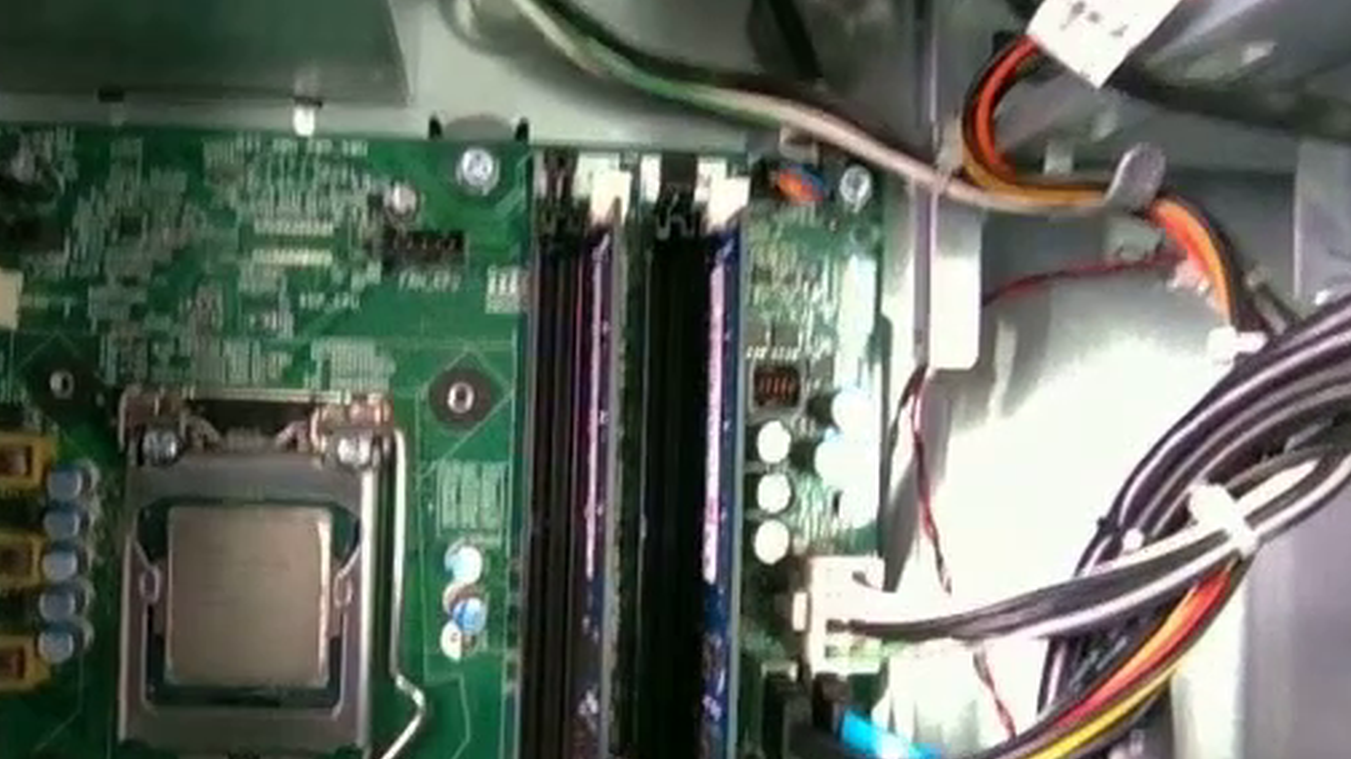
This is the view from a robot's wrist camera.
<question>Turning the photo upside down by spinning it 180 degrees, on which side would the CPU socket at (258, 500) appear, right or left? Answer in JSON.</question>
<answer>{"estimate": "right"}</answer>
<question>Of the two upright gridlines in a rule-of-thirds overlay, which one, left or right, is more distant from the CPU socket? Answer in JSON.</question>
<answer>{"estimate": "right"}</answer>
